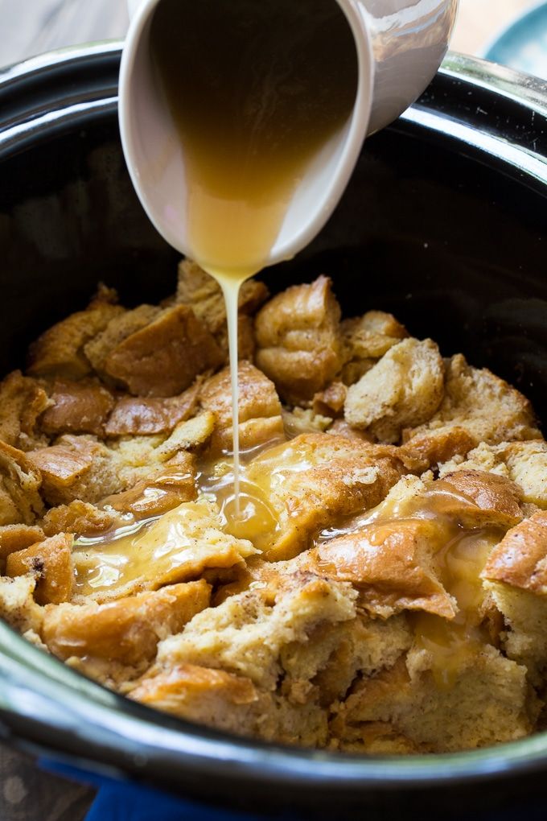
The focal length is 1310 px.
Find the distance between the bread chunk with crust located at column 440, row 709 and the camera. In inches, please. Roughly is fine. 16 inches
